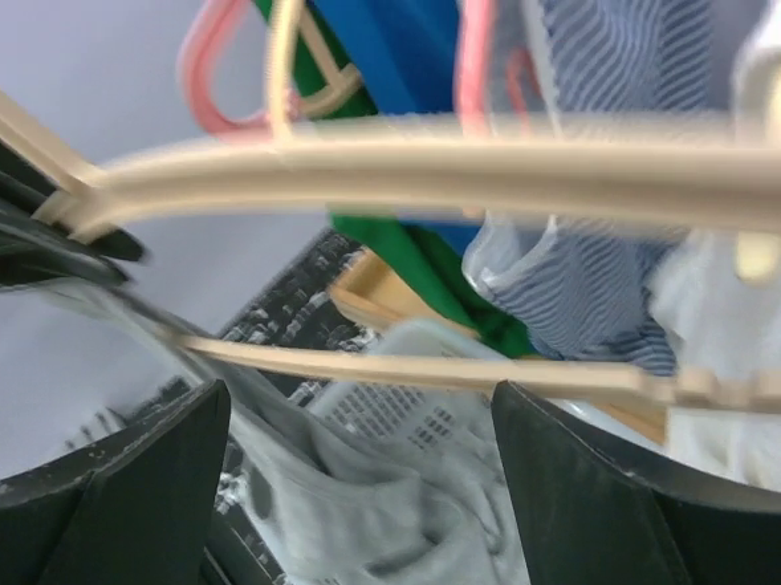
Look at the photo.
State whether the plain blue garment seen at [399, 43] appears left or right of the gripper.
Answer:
Right
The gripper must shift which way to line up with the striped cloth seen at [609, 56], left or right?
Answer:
Right
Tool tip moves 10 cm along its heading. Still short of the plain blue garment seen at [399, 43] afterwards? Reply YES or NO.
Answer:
YES
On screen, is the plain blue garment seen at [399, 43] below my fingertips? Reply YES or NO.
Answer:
NO
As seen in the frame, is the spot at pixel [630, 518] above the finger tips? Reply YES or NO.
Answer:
NO
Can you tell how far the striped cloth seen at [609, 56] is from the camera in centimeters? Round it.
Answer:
26 cm
